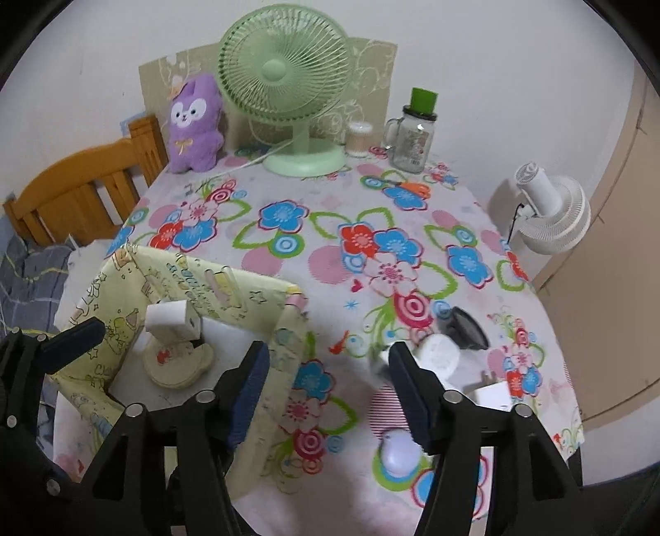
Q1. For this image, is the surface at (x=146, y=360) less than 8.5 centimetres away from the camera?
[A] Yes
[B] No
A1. [B]

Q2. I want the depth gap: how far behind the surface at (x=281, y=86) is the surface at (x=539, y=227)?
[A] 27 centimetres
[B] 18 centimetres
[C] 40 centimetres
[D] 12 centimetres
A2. [A]

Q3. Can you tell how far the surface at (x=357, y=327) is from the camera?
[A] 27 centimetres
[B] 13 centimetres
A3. [A]

